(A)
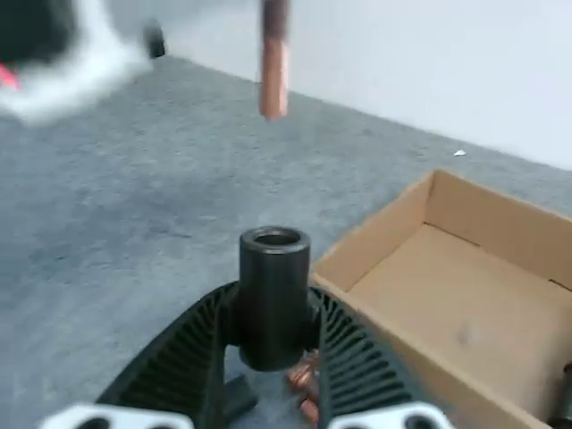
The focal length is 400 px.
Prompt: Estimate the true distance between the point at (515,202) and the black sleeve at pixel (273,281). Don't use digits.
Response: Twenty-three centimetres

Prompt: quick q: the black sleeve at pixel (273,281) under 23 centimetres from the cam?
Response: Yes

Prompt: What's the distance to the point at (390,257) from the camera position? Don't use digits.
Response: Thirty-one centimetres

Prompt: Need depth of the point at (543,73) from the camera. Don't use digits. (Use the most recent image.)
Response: Thirty-eight centimetres

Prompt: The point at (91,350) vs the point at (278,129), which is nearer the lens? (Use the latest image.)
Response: The point at (91,350)

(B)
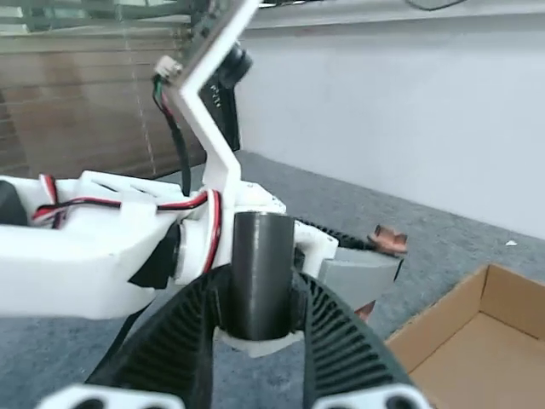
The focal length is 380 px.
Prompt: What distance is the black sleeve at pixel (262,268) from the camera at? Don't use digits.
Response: Eleven centimetres

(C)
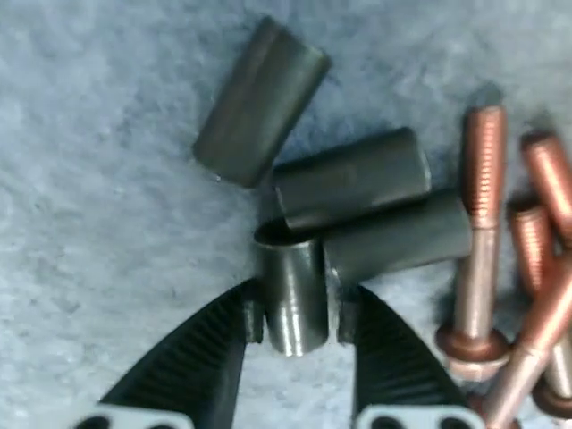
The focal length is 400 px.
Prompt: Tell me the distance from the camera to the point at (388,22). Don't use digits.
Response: Eight centimetres

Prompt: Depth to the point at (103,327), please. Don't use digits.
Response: Twelve centimetres

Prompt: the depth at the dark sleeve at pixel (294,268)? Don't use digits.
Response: Nine centimetres

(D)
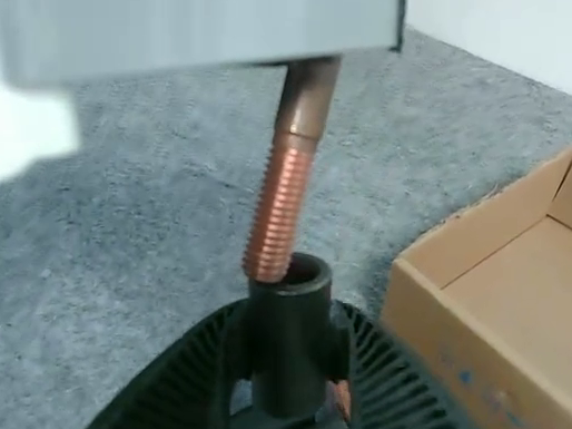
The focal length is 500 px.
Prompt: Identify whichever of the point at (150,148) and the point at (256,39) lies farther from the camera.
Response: The point at (150,148)

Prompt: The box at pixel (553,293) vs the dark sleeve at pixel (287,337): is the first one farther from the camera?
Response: Yes

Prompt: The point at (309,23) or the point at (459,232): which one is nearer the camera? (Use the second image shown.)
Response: The point at (459,232)

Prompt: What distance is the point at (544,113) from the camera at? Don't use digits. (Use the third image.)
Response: Nine centimetres

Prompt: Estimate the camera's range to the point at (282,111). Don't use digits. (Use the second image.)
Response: Seventy centimetres

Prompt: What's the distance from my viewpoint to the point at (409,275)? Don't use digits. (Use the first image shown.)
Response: Twenty-nine centimetres

